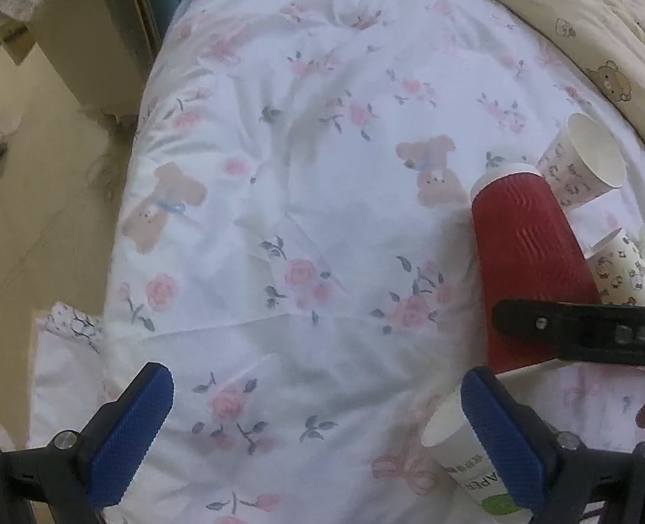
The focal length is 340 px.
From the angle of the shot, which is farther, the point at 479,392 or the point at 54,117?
the point at 54,117

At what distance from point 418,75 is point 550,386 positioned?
0.950 feet

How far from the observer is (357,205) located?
22.7 cm

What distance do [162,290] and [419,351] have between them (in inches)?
6.35

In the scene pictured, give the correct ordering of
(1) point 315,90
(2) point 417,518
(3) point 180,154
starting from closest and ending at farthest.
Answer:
(2) point 417,518
(3) point 180,154
(1) point 315,90

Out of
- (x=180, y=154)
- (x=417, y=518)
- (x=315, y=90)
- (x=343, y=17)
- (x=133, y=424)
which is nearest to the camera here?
(x=133, y=424)

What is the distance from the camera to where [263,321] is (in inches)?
7.67

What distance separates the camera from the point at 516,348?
0.156 m

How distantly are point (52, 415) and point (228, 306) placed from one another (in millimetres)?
578

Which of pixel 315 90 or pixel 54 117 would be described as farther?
pixel 54 117

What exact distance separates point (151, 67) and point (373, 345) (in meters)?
0.401

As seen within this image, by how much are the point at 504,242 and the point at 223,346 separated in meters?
0.177

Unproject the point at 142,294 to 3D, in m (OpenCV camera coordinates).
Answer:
(-0.108, 0.019, 0.183)

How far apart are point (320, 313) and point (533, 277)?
12.8 centimetres

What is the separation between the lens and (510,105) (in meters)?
0.281

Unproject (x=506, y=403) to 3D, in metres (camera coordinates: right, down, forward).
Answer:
(0.054, 0.041, 0.082)

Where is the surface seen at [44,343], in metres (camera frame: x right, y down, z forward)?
(-0.529, 0.151, 0.473)

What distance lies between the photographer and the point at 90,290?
2.225 feet

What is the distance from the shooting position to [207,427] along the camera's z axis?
171 millimetres

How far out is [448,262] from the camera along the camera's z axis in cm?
22.2

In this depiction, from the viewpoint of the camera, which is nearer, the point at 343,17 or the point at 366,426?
the point at 366,426

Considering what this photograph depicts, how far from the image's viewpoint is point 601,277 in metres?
0.195

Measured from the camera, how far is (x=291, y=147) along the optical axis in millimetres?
237
